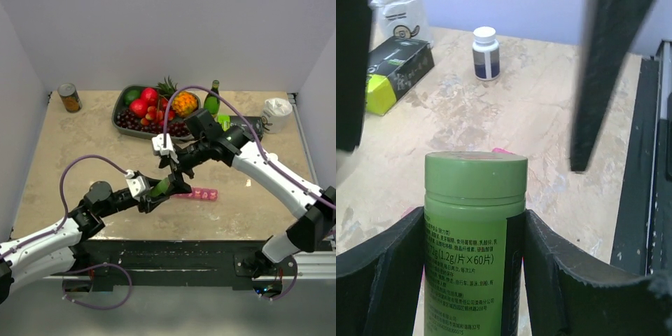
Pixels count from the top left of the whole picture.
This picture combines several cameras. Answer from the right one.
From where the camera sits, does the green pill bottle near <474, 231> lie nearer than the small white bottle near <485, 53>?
yes
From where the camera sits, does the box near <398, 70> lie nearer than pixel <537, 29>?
yes
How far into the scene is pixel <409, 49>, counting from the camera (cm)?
Roughly 53.1 cm.
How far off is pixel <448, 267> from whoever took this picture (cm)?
The camera is 11.5 cm from pixel <448, 267>.
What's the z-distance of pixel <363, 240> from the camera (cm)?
Roughly 33.1 cm from the viewpoint.
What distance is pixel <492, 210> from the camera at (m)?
0.113 m from the camera.
